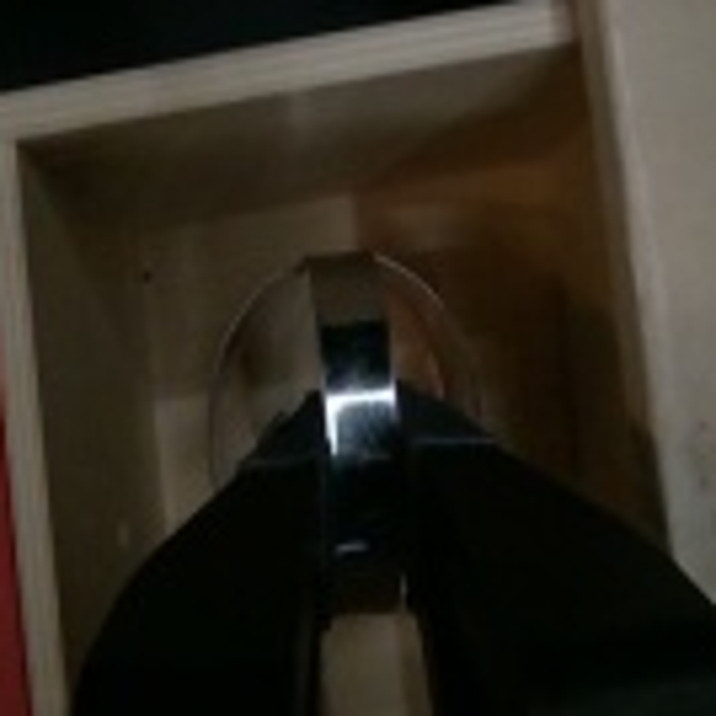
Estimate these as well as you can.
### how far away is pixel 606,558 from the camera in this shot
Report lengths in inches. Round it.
3 inches

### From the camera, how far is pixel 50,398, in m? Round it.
0.14 meters

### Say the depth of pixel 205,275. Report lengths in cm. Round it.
21 centimeters

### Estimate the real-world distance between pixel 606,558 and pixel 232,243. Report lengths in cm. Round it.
15 centimeters

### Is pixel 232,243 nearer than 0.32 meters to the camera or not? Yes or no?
yes

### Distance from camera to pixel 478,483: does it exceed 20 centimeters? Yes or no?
no

